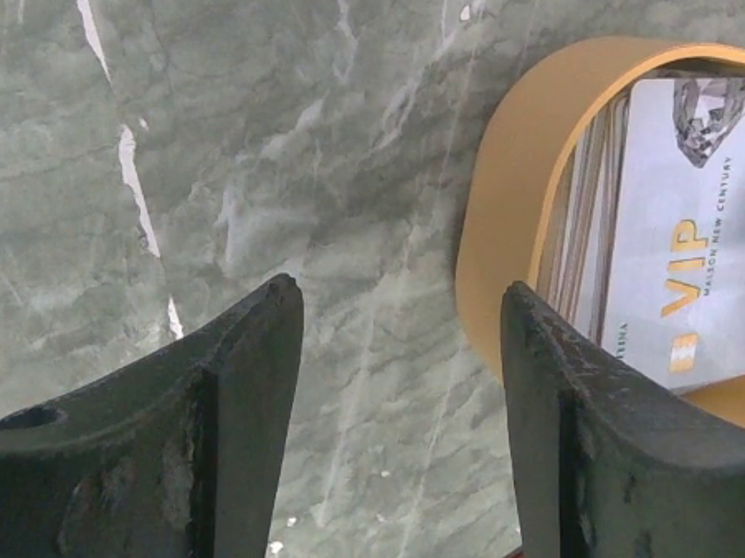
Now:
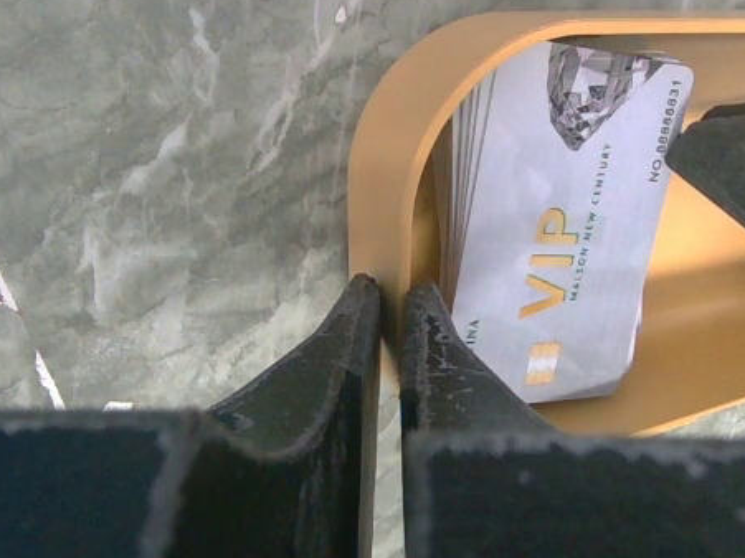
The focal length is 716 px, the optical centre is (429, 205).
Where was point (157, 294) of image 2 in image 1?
[279, 255]
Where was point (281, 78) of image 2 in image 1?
[408, 65]
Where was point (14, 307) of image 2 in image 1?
[156, 254]
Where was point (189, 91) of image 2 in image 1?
[329, 70]
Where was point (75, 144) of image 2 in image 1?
[227, 109]
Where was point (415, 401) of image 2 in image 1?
on the gripper
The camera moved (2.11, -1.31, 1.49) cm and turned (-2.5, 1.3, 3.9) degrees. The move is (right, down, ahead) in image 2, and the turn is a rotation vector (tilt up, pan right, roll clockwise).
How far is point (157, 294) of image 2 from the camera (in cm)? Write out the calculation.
In image 1: (279, 255)
Lens distortion: small
With the camera's turn undone = (279, 255) rotated by (2.5, -1.3, -3.9) degrees = (265, 235)
Shift in x = 265 - 157 = 108 px
Pixels from centre = 265 - 429 = -164 px
Depth = (focal length · move right - pixels from centre · move ahead) / shift = (716 · 2.11 - (-164) · 1.49) / 108 = (1510.76 - (-244.36)) / 108 = 1755.12 / 108 = 16.3 cm
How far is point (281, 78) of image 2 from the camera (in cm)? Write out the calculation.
In image 1: (408, 65)
Lens distortion: small
With the camera's turn undone = (408, 65) rotated by (2.5, -1.3, -3.9) degrees = (381, 34)
Shift in x = 381 - 281 = 100 px
Pixels from centre = 381 - 429 = -48 px
Depth = (focal length · move right - pixels from centre · move ahead) / shift = (716 · 2.11 - (-48) · 1.49) / 100 = (1510.76 - (-71.52)) / 100 = 1582.28 / 100 = 15.8 cm
